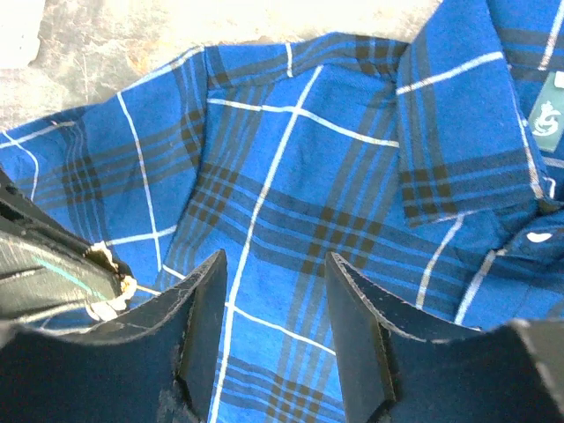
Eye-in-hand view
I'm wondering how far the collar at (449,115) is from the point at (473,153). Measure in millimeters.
23 mm
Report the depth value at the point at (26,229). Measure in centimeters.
16.4 cm
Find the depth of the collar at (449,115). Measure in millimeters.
176 mm
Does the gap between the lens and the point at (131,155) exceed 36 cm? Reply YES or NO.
NO
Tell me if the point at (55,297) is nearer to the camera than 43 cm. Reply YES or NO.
YES
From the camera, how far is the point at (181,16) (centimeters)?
24.4 cm
